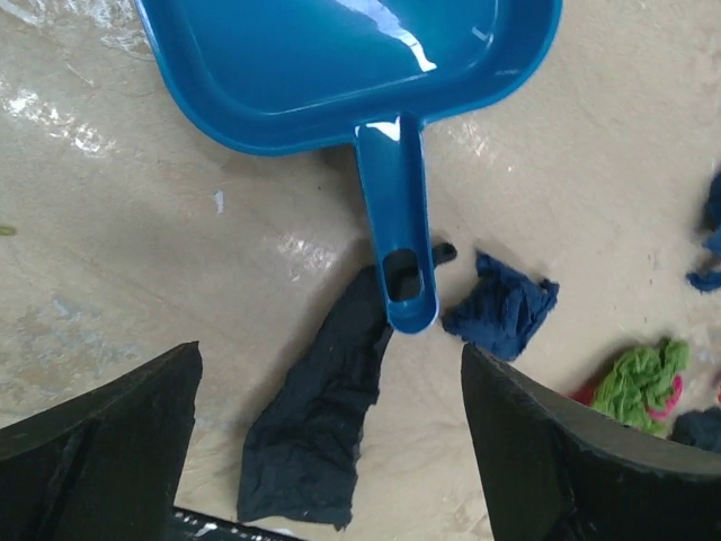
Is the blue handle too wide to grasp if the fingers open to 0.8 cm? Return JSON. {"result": true}
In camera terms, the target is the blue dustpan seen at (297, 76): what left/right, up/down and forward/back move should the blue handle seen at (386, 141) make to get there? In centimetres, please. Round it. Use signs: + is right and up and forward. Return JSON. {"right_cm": -3, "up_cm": 2, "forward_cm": 1}
